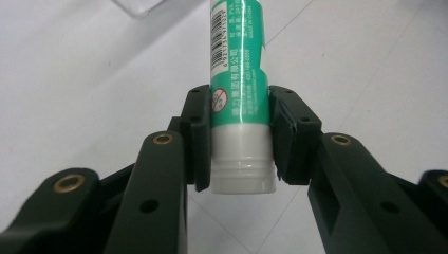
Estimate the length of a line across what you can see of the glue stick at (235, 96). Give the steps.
True span ≈ 2.5 cm
Edge pixels: (211, 97), (267, 96)
Apparent span = sqrt((267 - 211)^2 + (97 - 96)^2) = 56 px
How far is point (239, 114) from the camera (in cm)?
9.5
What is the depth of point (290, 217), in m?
0.154
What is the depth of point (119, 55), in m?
0.175
